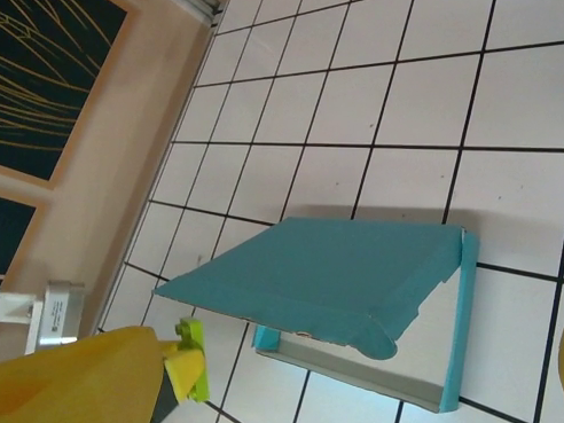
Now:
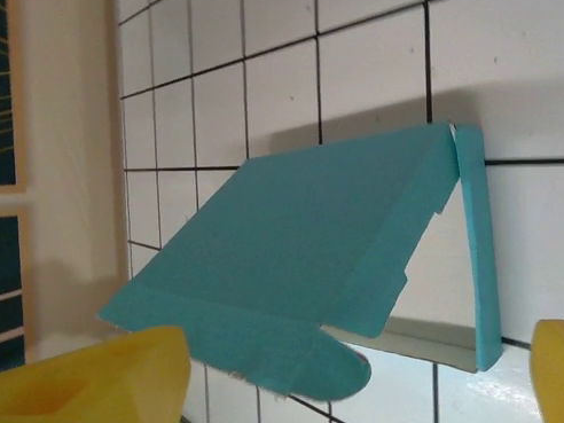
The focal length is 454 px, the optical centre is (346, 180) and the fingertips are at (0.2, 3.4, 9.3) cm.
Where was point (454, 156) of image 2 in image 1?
[460, 250]
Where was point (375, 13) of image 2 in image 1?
[422, 145]
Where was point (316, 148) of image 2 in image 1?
[351, 222]
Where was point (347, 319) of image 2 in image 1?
[385, 318]
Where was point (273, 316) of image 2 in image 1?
[330, 307]
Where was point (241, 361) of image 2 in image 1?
[305, 327]
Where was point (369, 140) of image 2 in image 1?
[402, 224]
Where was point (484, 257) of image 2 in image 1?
[463, 327]
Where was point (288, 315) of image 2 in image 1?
[343, 308]
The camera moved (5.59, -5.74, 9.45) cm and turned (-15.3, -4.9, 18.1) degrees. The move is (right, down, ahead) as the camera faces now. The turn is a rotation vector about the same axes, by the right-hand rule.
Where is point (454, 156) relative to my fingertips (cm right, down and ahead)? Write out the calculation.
Same point in image 1: (460, 250)
Lens distortion: small
Without the rotation = (460, 250) rotated by (15.3, 4.9, -18.1) degrees = (500, 84)
Parallax in y = 84 - 156 = -72 px
Pixels from centre = 84 - 180 = -96 px
Depth = (focal length * move down - pixels from centre * move ahead) / parallax = (454 * (-5.74) - (-96) * 9.45) / (-72) = (-2605.96 - (-907.2)) / (-72) = -1698.76 / (-72) = 23.6 cm
Right of the camera = (x - centre x) * depth / focal length = (454 - 346) * 23.6 / 454 = 5.6 cm
Down from the camera = (y - centre y) * depth / focal length = (156 - 180) * 23.6 / 454 = -1.2 cm
From the fingertips = (right, down, depth) - fingertips = (5.6, -1.2, 23.6) - (0.2, 3.4, 9.3) = (5.4, -4.6, 14.3) cm
Between the fingers? no
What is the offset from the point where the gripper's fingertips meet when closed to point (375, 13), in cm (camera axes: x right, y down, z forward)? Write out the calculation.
Same point in image 1: (422, 145)
Lens distortion: small
Without the rotation = (422, 145) rotated by (15.3, 4.9, -18.1) degrees = (432, -13)
Parallax in x = 432 - 375 = 57 px
Pixels from centre = 432 - 346 = 86 px
Depth = (focal length * move right - pixels from centre * move ahead) / parallax = (454 * 5.59 - 86 * 9.45) / 57 = (2537.86 - 812.7) / 57 = 1725.16 / 57 = 30.3 cm
Right of the camera = (x - centre x) * depth / focal length = (375 - 346) * 30.3 / 454 = 1.9 cm
Down from the camera = (y - centre y) * depth / focal length = (13 - 180) * 30.3 / 454 = -11.1 cm
From the fingertips = (right, down, depth) - fingertips = (1.9, -11.1, 30.3) - (0.2, 3.4, 9.3) = (1.7, -14.5, 21.0) cm
Between the fingers? no
